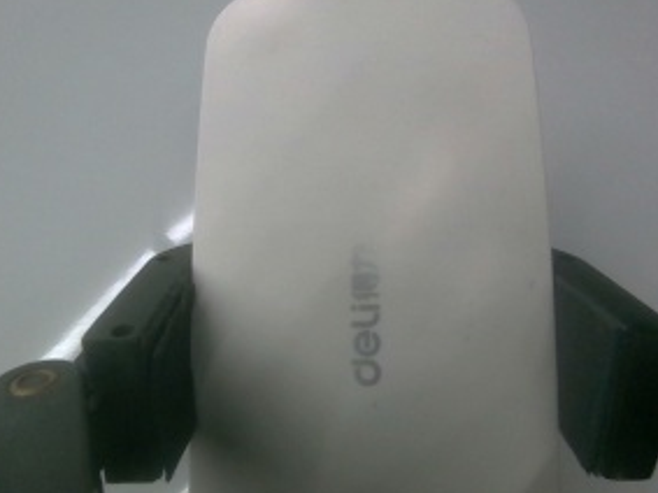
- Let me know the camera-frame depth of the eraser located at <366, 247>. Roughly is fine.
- 9 centimetres.
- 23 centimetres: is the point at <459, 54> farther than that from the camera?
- No.
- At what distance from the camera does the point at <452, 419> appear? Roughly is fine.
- 8 centimetres.
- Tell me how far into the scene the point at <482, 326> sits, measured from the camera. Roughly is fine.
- 9 centimetres.
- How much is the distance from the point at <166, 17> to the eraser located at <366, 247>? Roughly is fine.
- 19 centimetres.
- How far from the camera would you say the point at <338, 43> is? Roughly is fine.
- 9 centimetres.
